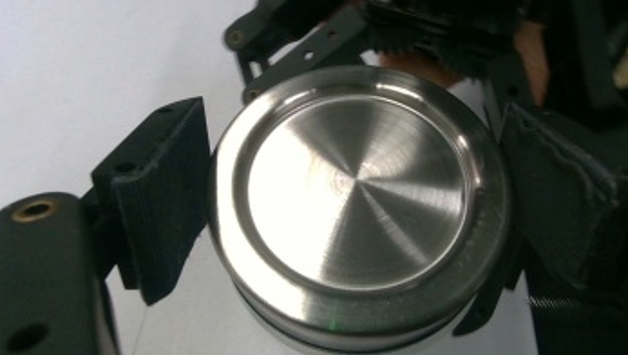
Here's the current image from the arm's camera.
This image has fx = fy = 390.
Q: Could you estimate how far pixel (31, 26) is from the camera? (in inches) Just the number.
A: 12.4
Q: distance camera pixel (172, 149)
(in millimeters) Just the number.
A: 86
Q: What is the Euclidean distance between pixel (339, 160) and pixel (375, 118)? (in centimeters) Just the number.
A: 1.4
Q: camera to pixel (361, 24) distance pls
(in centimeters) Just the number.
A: 12.6
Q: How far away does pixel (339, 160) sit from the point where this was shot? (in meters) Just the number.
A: 0.090
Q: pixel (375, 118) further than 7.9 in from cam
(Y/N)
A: N
